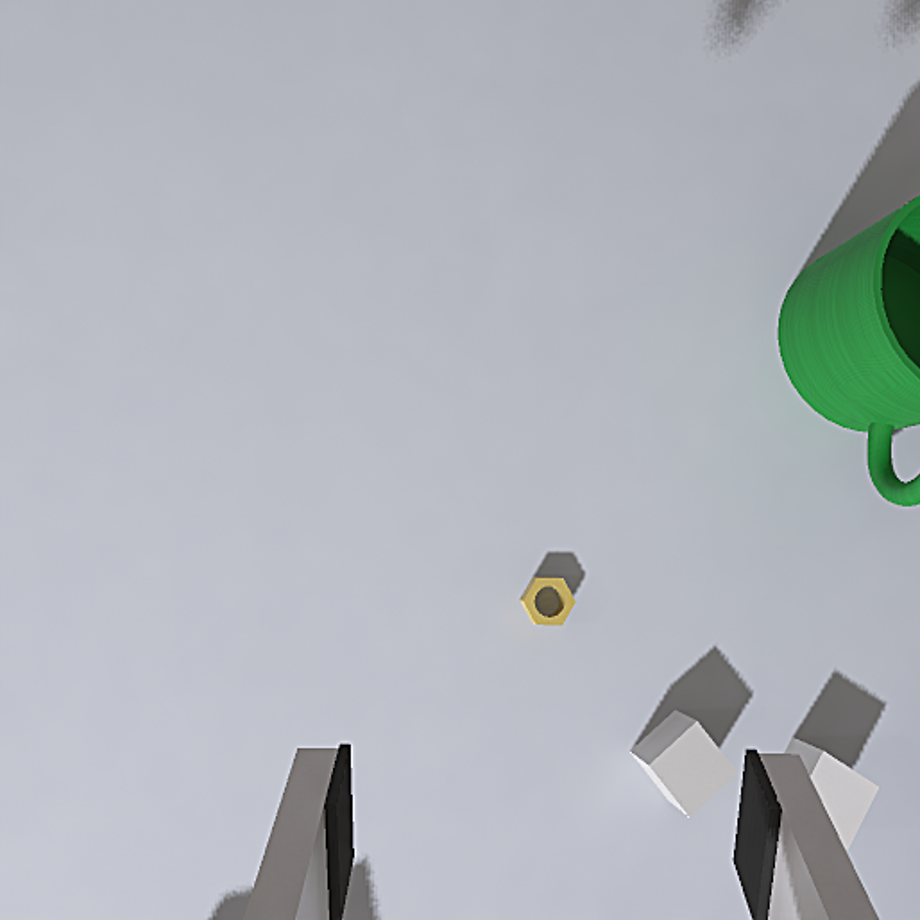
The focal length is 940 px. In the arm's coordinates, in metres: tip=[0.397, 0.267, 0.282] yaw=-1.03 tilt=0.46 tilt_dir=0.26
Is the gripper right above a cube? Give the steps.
Cube: at (684, 763)
Where the gripper would land: (430, 644)
Gap right in the picture ≈ 0.100 m
Gap up in the picture ≈ -0.044 m
Picture right, in the arm's axes = (cos(yaw), sin(yaw)) = (cos(-1.03), sin(-1.03)) = (0.515, -0.857)
Picture up, in the arm's axes = (-sin(yaw), cos(yaw)) = (0.857, 0.515)
Move = gap right · picture right + gap up · picture up = 0.100 · (0.515, -0.857) + (-0.044) · (0.857, 0.515) = (0.014, -0.108) m
New position = tip + move = (0.397, 0.267) + (0.014, -0.108) = (0.411, 0.159) m
Length of the move = √(0.014² + (-0.108)²) = 0.109 m
Lined up (within 0.02 m)? 0.109 ≥ 0.02, so no
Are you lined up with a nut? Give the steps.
Nut: at (562, 605)
Where the gripper would land: (430, 644)
Gap right in the picture ≈ 0.054 m
Gap up in the picture ≈ 0.016 m
Picture right, in the arm's axes = (cos(yaw), sin(yaw)) = (cos(-1.03), sin(-1.03)) = (0.515, -0.857)
Picture up, in the arm's axes = (-sin(yaw), cos(yaw)) = (0.857, 0.515)
Move = gap right · picture right + gap up · picture up = 0.054 · (0.515, -0.857) + 0.016 · (0.857, 0.515) = (0.042, -0.038) m
New position = tip + move = (0.397, 0.267) + (0.042, -0.038) = (0.439, 0.229) m
Length of the move = √(0.042² + (-0.038)²) = 0.057 m
Lined up (within 0.02 m)? 0.057 ≥ 0.02, so no
